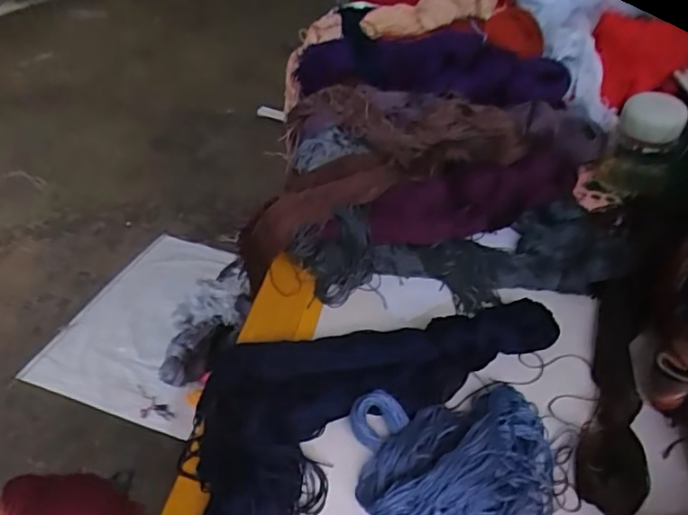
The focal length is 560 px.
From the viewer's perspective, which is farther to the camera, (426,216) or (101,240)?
(101,240)

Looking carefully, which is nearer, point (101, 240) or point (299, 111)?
point (299, 111)

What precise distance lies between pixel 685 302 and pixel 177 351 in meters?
1.007

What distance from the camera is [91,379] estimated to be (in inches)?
50.24

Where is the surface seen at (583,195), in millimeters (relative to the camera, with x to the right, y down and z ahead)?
(282, -73, 662)

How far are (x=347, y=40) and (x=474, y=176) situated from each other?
314 millimetres

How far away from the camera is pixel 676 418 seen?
16.66 inches

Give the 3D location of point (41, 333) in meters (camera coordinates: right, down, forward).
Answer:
(-0.736, 0.186, 1.374)

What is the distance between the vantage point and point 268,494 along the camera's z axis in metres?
0.367

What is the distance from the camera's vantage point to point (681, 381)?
1.354ft

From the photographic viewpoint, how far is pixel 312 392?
429mm

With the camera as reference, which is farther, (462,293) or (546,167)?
(546,167)

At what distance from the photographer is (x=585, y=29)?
2.591 ft

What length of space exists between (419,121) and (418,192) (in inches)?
5.04

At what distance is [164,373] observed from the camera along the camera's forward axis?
1170 mm

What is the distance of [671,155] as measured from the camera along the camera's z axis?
0.683 meters

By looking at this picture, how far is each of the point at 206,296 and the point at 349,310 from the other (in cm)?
84.7

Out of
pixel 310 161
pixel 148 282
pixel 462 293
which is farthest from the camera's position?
pixel 148 282

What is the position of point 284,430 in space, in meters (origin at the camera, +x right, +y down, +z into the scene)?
(-0.042, 0.122, 0.397)

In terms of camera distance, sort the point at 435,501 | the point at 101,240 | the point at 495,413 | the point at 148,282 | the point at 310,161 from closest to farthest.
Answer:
1. the point at 435,501
2. the point at 495,413
3. the point at 310,161
4. the point at 148,282
5. the point at 101,240

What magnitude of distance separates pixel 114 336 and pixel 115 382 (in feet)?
0.451

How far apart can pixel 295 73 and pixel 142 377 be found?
0.782m

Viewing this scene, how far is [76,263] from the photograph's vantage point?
162.5 cm
